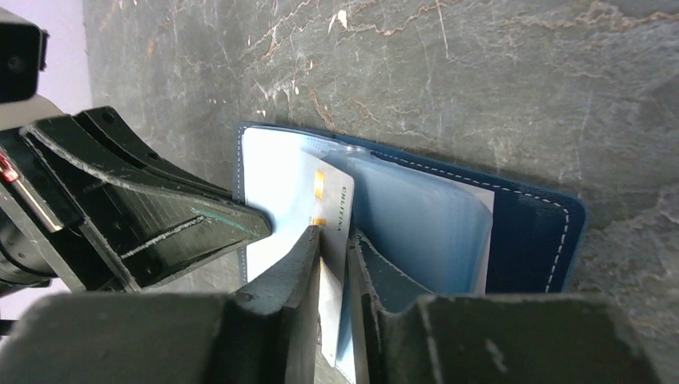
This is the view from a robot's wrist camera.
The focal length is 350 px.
what is distance of point 33,59 to the camera
Measure in mm. No need to be exact. 182 mm
which of point 168,38 and point 639,49 does the camera see from farther away point 168,38
Guess how far point 249,44 is from the lens. Measure in mm. No need to be exact. 200 mm
Please tell me whether point 580,66 or point 159,266 is farther from the camera. point 159,266
How far back from the lens is point 520,288? Measure in mm. No need to be exact. 107 mm
What's the distance between point 580,66 and point 249,44? Measure in mm. No need to be exact. 167 mm
